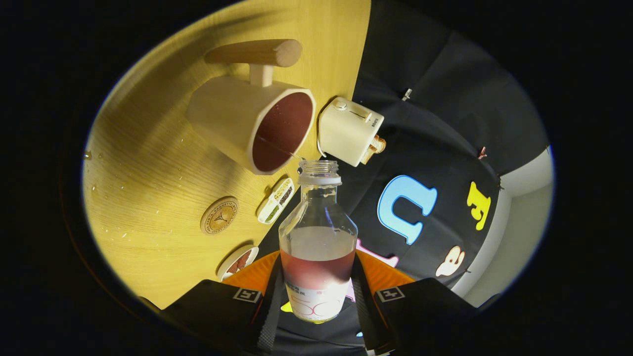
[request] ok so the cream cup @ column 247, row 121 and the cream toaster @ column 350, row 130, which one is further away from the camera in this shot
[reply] the cream toaster
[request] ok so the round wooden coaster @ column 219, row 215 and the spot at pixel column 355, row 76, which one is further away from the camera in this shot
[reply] the spot at pixel column 355, row 76
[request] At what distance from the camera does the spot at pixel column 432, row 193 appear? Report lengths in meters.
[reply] 0.684 meters
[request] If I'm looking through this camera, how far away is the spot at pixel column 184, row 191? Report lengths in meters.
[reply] 0.152 meters
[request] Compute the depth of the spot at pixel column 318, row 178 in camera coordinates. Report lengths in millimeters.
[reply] 105 millimeters
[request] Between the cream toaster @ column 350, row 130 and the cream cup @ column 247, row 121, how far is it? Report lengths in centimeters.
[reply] 34.7 centimeters
